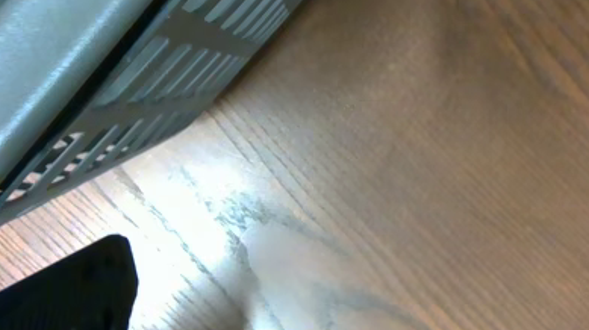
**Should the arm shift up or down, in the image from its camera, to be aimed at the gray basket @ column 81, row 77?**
up

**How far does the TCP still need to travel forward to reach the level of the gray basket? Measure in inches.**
approx. 1.1 inches

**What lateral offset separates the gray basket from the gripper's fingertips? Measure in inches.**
left 2.5 inches

